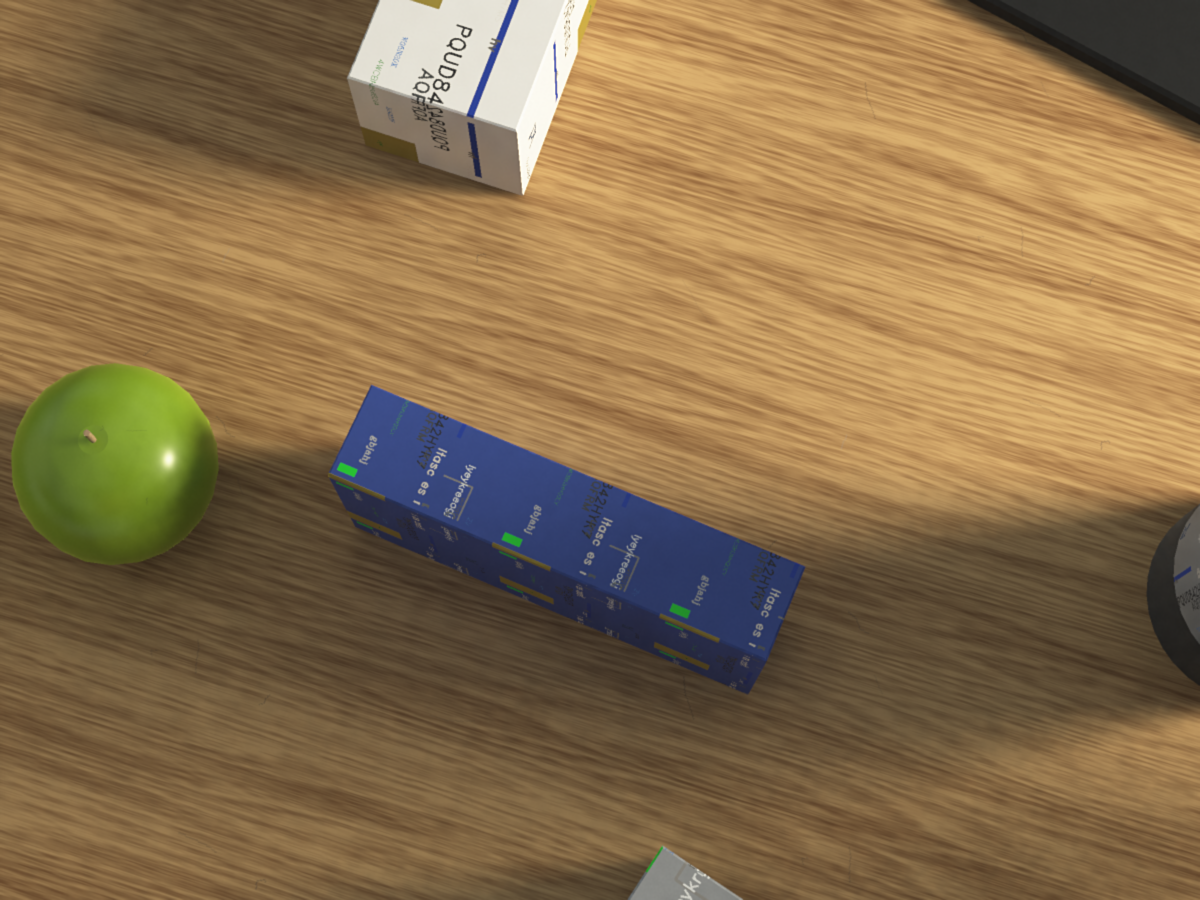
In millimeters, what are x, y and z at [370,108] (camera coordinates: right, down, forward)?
(-97, -144, 826)

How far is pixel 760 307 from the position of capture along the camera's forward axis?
851 millimetres

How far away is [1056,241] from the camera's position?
33.83 inches

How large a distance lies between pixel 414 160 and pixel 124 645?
0.803ft

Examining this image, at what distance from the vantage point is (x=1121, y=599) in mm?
818

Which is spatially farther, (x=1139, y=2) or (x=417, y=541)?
(x=1139, y=2)

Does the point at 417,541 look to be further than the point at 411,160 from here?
No

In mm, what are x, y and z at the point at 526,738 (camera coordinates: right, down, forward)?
(-30, 118, 803)

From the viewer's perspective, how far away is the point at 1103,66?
0.87m

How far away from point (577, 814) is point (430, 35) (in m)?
0.33

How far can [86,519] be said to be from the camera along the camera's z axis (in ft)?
2.49

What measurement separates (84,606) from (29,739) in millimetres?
58

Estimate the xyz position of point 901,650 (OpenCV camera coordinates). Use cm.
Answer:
(12.5, 8.3, 81.2)

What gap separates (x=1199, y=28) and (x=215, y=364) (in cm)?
45.9

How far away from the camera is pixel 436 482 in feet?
2.42

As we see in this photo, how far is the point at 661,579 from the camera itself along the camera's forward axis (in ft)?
2.39

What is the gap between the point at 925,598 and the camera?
2.684 ft

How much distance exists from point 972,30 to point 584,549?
32.5 centimetres

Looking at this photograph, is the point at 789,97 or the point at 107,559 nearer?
the point at 107,559

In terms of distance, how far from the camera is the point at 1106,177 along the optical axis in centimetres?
86.7

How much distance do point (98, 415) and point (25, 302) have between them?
4.60 inches
